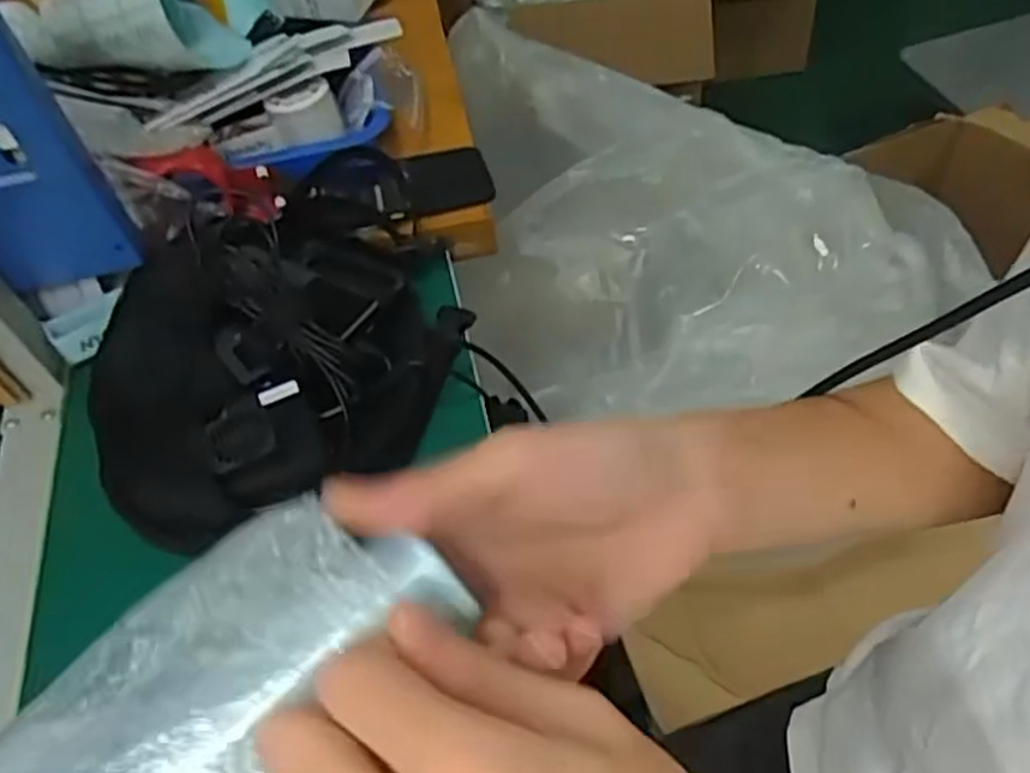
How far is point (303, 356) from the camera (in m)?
0.523
